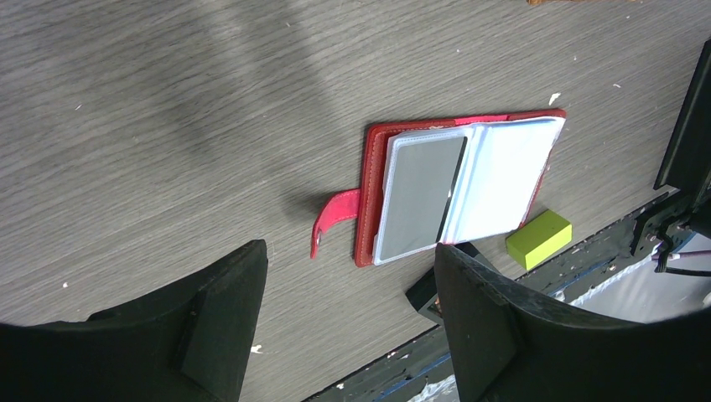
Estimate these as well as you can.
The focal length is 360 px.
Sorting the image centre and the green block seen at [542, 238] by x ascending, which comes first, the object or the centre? the centre
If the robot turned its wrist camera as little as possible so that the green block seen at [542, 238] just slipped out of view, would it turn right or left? left
